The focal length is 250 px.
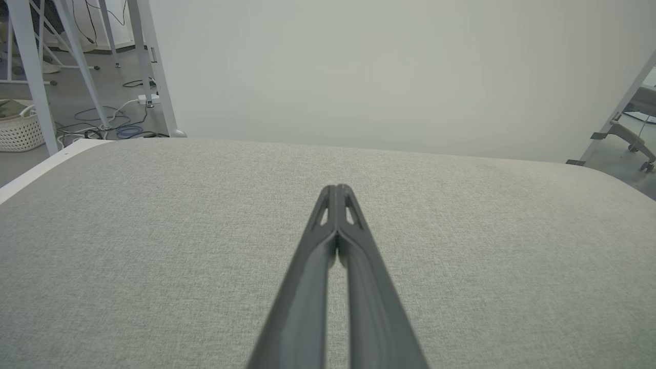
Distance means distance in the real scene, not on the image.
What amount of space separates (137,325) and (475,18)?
0.734 m

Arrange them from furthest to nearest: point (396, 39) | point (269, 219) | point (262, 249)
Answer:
point (396, 39) > point (269, 219) > point (262, 249)

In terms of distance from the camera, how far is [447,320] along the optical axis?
207 millimetres

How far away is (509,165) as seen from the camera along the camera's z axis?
0.479m

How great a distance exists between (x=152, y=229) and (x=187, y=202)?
48mm

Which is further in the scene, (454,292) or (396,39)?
(396,39)

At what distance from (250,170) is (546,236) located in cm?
39.6

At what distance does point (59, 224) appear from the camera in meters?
0.253

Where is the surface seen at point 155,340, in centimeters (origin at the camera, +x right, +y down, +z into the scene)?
(-12.6, 12.1, 17.7)

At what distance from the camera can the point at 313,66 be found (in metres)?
0.595

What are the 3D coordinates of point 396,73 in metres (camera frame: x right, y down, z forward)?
(0.168, -0.248, 0.596)

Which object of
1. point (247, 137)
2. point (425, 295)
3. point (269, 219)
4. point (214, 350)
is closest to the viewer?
point (214, 350)

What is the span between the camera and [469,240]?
28.2cm

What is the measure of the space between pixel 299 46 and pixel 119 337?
1.916 feet

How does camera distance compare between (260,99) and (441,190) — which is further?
(260,99)

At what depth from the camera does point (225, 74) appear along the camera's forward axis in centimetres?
61.4

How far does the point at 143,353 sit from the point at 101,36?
116.62 inches

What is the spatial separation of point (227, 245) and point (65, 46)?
2.800 meters

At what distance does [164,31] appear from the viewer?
0.561 metres

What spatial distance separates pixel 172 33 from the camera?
0.563m

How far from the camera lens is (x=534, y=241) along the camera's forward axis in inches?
11.44

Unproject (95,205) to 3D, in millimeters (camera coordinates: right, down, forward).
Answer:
(-268, 34, 279)

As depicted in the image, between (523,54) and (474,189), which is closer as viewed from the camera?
(474,189)
